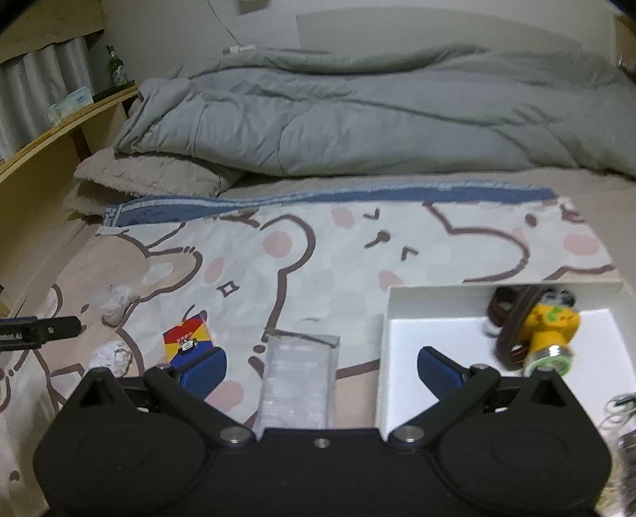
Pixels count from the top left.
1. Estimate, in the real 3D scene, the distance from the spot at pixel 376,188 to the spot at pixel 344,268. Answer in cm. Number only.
20.6
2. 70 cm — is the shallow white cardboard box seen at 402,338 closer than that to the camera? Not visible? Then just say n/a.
Yes.
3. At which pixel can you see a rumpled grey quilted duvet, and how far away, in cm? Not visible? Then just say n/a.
358,115, 56.2 cm
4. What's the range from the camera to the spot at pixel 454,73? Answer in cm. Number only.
61.8
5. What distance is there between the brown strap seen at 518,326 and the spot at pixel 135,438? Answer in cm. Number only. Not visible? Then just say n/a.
28.7
